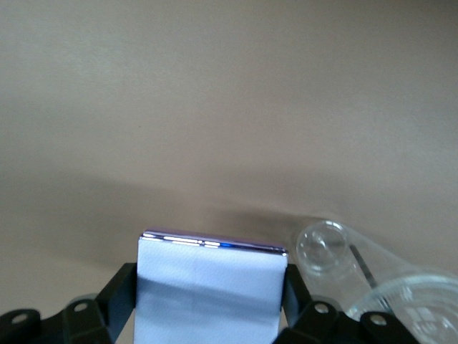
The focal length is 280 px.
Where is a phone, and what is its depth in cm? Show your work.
Location: (207, 289)
Edge pixels: (137, 285), (281, 293)
Size in pixels = sqrt((281 - 137)**2 + (293 - 285)**2) = 144 px
Actual size ~ 7.0 cm
Depth = focal length * actual size / size in pixels = 280 * 7.0 / 144 = 13.6 cm
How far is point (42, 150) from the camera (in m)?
0.261
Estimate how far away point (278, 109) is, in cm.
26.4
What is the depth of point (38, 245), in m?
0.278
